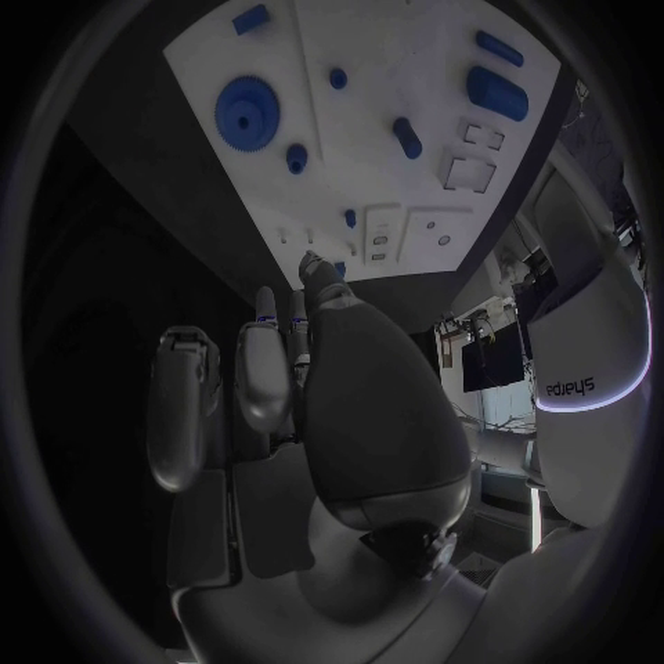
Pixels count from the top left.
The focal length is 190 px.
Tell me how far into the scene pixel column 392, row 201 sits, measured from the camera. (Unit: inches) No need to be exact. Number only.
9
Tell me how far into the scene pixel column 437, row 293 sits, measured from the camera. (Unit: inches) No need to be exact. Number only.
18
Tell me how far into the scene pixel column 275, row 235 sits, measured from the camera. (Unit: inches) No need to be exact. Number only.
10
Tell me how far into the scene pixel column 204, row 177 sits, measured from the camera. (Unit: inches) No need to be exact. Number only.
7
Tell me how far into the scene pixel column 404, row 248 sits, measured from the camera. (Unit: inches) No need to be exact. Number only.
12
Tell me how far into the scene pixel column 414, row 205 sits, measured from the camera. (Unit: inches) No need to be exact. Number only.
9
